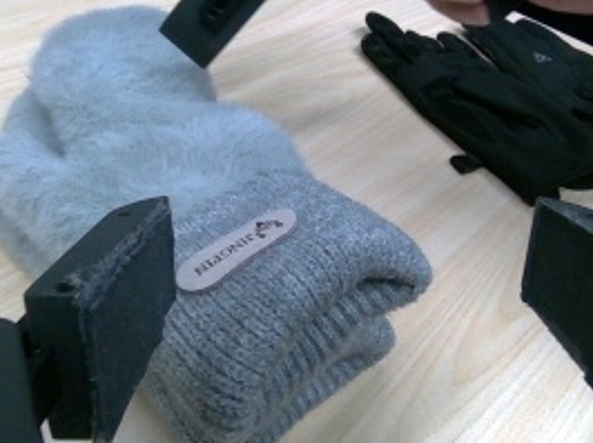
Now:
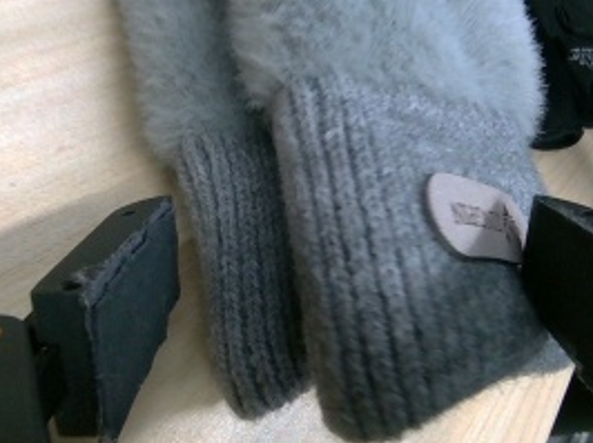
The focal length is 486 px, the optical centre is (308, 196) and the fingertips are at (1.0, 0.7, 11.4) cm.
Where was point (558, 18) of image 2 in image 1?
[579, 95]
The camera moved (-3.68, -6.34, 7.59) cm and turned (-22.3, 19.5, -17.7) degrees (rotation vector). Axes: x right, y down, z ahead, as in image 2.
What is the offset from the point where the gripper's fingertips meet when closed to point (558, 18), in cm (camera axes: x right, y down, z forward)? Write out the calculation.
Match in image 1: (579, 95)
Lens distortion: small
With the camera's turn undone = (579, 95) rotated by (22.3, -19.5, 17.7) degrees = (457, -31)
Disparity in x = 457 - 558 = -101 px
Pixels from centre = 457 - 308 = 149 px
Depth = (focal length × move right - pixels from centre × move ahead) / disparity = (486 × (-3.68) - 149 × 7.59) / (-101) = (-1788.48 - 1130.91) / (-101) = -2919.39 / (-101) = 28.9 cm
Right of the camera ≈ 15.0 cm
Down from the camera ≈ -10.7 cm
From the fingertips = (right, down, depth) - fingertips = (15.0, -10.7, 28.9) - (1.0, 0.7, 11.4) = (14.0, -11.4, 17.5) cm
Between the fingers? no
